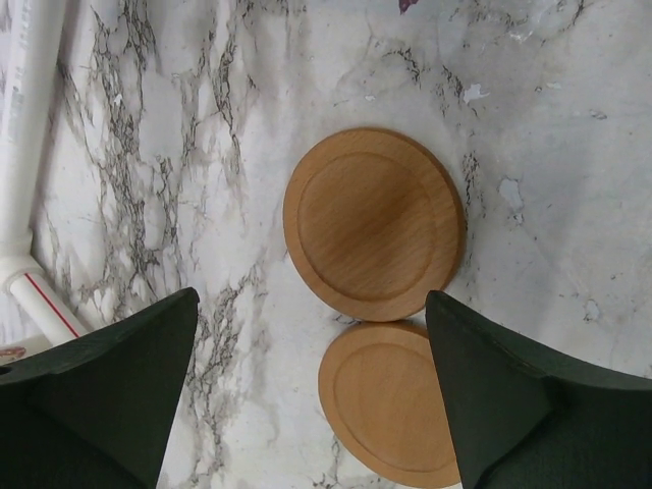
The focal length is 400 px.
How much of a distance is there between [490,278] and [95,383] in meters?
0.145

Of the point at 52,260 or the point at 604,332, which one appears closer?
the point at 604,332

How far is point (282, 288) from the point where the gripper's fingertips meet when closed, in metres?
0.079

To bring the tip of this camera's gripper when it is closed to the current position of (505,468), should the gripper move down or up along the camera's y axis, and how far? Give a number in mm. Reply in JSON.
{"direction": "down", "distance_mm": 27}

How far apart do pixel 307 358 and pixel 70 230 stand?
23.6cm

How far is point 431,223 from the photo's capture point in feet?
0.558

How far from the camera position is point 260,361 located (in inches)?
9.80

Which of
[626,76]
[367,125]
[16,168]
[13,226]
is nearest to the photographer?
[626,76]

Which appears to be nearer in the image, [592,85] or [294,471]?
[592,85]

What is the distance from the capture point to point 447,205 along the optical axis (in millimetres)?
164

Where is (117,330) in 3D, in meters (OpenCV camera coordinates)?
(-0.055, 0.021, 0.103)

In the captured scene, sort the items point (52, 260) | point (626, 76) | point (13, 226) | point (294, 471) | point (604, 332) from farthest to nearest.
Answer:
point (52, 260)
point (13, 226)
point (294, 471)
point (604, 332)
point (626, 76)

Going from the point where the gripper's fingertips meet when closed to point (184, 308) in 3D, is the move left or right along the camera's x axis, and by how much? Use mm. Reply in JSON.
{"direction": "left", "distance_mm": 43}

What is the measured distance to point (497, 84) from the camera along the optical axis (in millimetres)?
150

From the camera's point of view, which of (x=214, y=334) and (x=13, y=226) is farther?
(x=13, y=226)

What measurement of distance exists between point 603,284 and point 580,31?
0.090m

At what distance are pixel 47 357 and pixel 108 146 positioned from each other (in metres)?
0.231

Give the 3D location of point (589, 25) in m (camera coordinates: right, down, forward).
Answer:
(0.087, -0.075, 0.132)

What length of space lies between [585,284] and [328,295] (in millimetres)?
112

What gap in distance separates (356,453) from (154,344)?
151 millimetres

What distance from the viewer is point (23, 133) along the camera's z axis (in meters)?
0.285

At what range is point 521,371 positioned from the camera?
77mm

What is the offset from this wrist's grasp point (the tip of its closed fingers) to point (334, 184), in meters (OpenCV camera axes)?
(0.009, -0.049, 0.040)

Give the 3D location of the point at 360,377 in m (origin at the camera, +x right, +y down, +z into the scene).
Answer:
(0.016, 0.066, 0.206)

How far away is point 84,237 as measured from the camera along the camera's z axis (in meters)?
0.319

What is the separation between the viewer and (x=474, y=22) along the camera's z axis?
0.149m

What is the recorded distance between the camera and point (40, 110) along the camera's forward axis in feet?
0.923
